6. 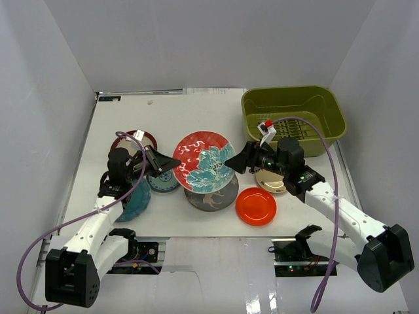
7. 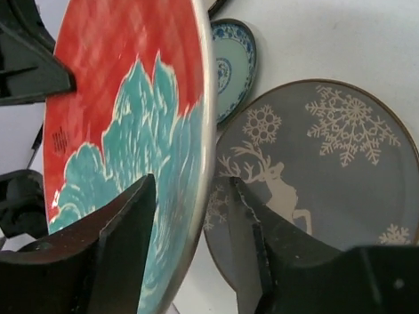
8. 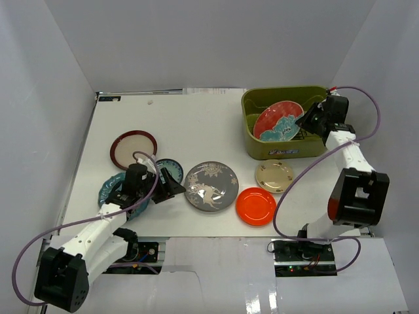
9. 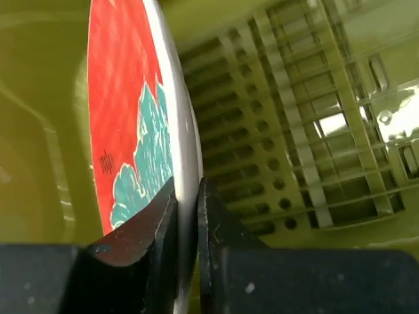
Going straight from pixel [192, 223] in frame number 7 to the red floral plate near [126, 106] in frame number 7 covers 12.1 centimetres.
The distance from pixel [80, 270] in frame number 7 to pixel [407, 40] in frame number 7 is 32.3 centimetres.
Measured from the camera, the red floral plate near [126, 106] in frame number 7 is 21.5 centimetres away.
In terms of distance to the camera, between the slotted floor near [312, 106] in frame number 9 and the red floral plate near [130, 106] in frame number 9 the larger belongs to the slotted floor.
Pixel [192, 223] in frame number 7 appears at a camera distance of 11.7 centimetres.
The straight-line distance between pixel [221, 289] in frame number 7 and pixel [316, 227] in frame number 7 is 12.7 centimetres.
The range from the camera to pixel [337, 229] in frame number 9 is 26.7 centimetres.
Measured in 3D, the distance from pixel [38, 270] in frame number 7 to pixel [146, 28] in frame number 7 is 17.1 centimetres.
